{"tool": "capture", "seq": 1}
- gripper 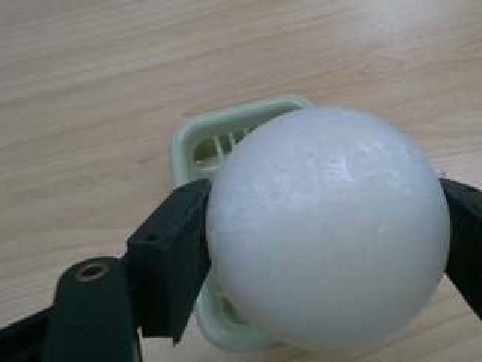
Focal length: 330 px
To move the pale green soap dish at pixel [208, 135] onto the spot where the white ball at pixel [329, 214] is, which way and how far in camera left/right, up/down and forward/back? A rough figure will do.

54 mm right, 34 mm down, 112 mm back

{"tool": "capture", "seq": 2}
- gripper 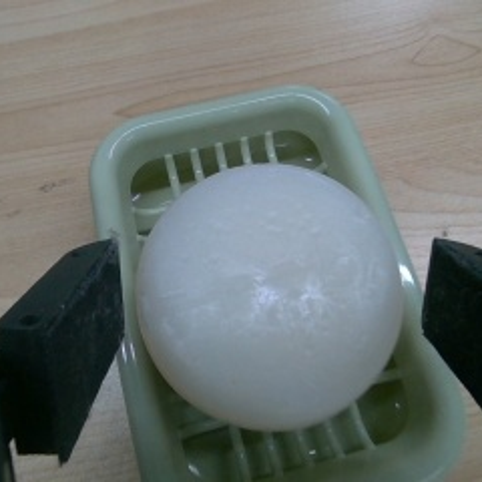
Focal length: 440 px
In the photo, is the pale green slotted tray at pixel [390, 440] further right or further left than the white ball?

right

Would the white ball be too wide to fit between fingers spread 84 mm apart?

no

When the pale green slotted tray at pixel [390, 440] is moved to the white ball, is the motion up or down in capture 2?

up

